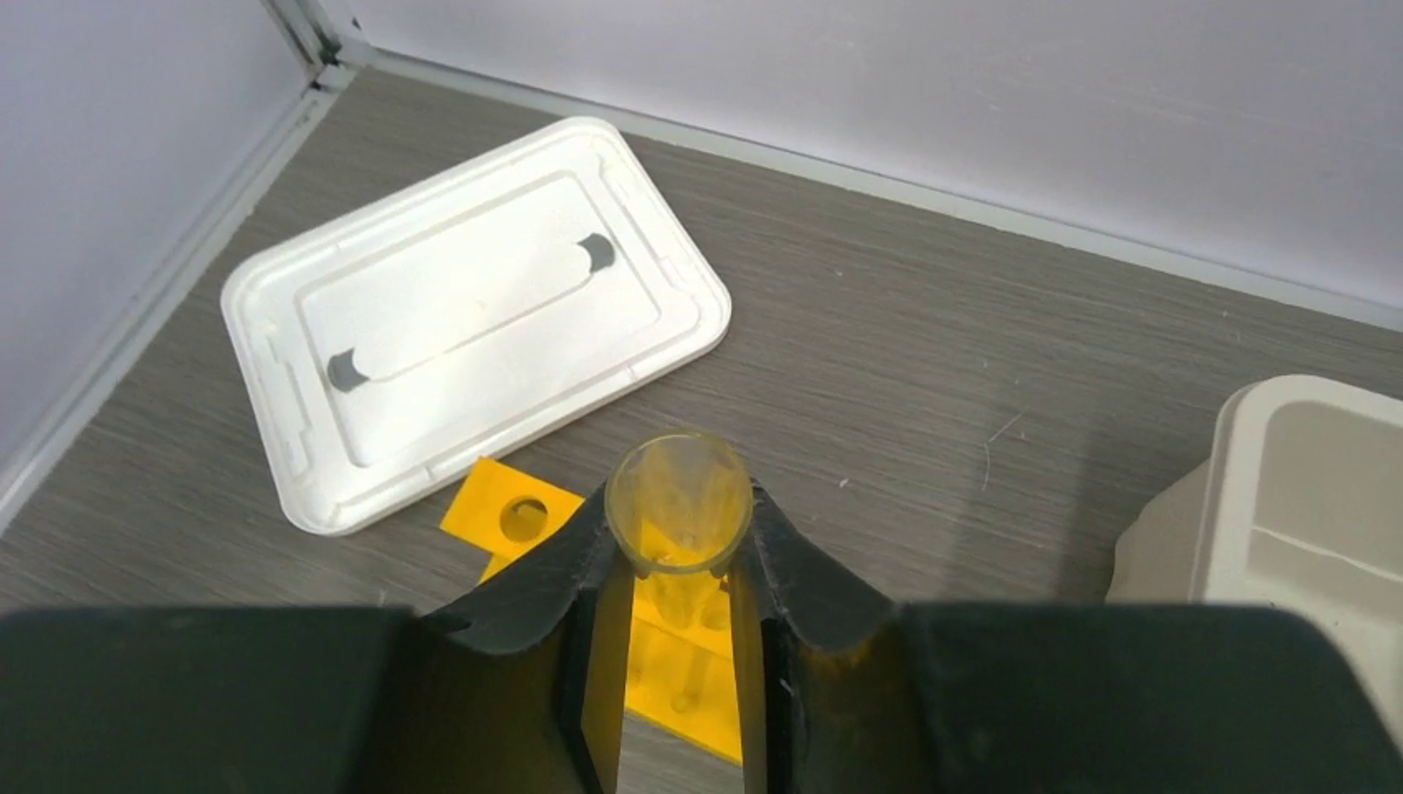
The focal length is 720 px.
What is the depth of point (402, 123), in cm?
55.4
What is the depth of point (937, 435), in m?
0.426
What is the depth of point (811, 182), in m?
0.510
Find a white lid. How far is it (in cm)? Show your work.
Location: (460, 315)
Endpoints: (257, 417), (669, 208)
Apparent size = sqrt((669 - 257)^2 + (417 - 208)^2) = 462 px
True size: about 29.3 cm
Distance = focal length * true size / apparent size = 720 * 29.3 / 462 = 45.7 cm
